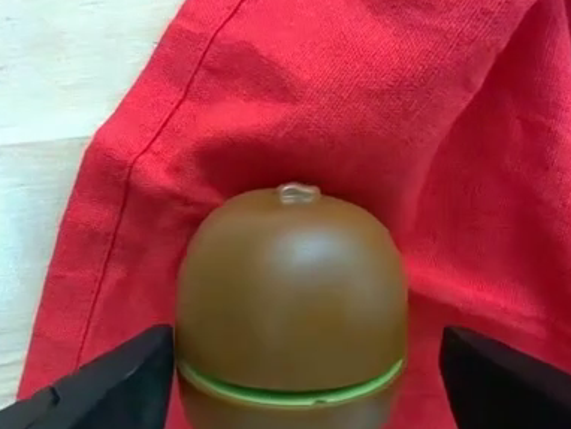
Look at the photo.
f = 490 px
**Question:** Which way, right or left, must a person slide the red cloth at (525, 120) in this image to put it in line with the gripper?
1) left
2) right
**Answer:** 1) left

**Question:** Horizontally in the photo, is the path from the brown egg-shaped toy fruit at (292, 322) to the red cloth at (525, 120) to the right or to the left?
1) right
2) left
**Answer:** 1) right

**Question:** Which way, up or down in the image, would the brown egg-shaped toy fruit at (292, 322) have to slide to end up at the red cloth at (525, 120)?
1) up
2) down
**Answer:** 1) up

